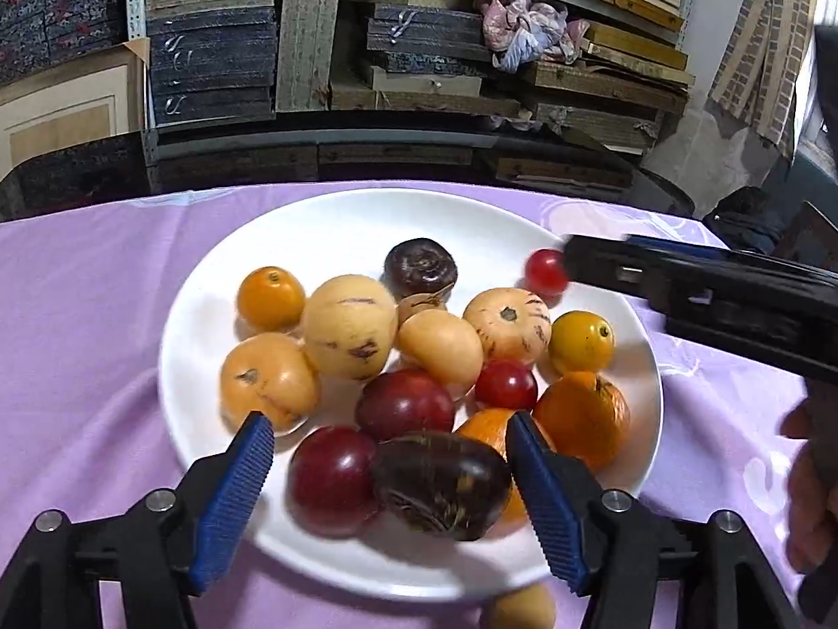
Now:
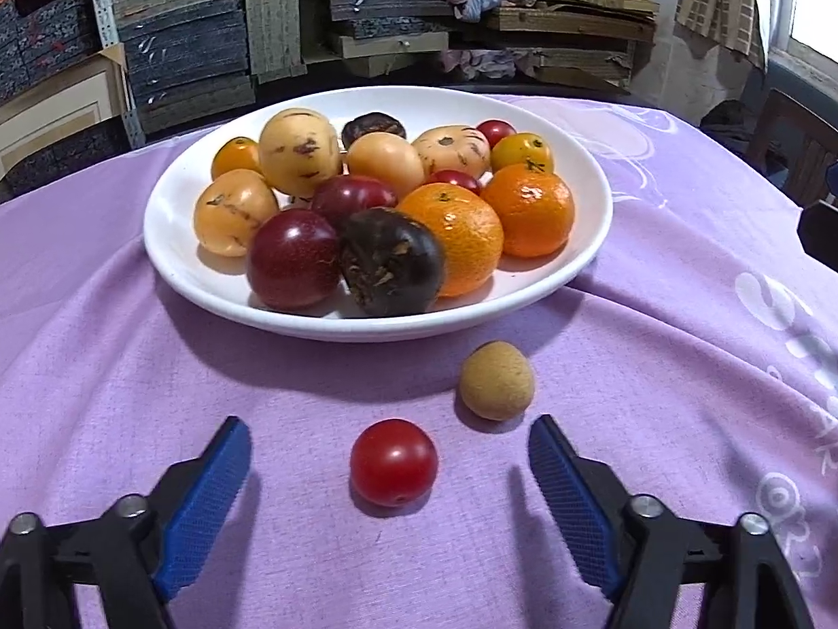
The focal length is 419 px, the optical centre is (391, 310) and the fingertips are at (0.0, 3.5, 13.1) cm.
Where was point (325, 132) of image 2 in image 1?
[387, 326]
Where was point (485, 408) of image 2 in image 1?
out of view
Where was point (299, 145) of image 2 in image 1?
[356, 348]
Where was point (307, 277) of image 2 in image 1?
[354, 512]
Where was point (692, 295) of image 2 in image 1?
[706, 489]
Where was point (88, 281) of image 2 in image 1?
[94, 420]
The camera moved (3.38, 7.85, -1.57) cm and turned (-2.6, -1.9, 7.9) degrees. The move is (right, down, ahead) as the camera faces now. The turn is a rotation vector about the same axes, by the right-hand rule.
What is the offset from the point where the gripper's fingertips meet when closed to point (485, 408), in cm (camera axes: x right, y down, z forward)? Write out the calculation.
Match in image 1: out of view, so can't triangulate
Estimated depth ≈ 13.7 cm
Right of the camera ≈ 3.2 cm
Down from the camera ≈ 3.3 cm
From the fingertips = (right, down, depth) − fingertips = (3.2, 3.3, 13.7) − (0.0, 3.5, 13.1) = (3.2, -0.2, 0.6) cm
Between the fingers? maybe
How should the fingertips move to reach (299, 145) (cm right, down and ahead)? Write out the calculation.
Match in image 1: (356, 348)
Lens distortion: small
Corrected for the turn = (356, 348) rotated by (2.6, 1.9, -7.9) degrees = (374, 332)
Parallax in y = 332 − 145 = 187 px
Pixels from centre = 332 − 310 = 22 px
Depth = (focal length × move down − pixels from centre × move ahead) ÷ parallax = (419 × 7.85 − 22 × (-1.57)) ÷ 187 = (3289.15 − (-34.54)) ÷ 187 = 3323.69 ÷ 187 = 17.8 cm
Right of the camera ≈ -4.2 cm
Down from the camera ≈ -7.5 cm
From the fingertips = (right, down, depth) − fingertips = (-4.2, -7.5, 17.8) − (0.0, 3.5, 13.1) = (-4.2, -11.0, 4.7) cm
Between the fingers? no
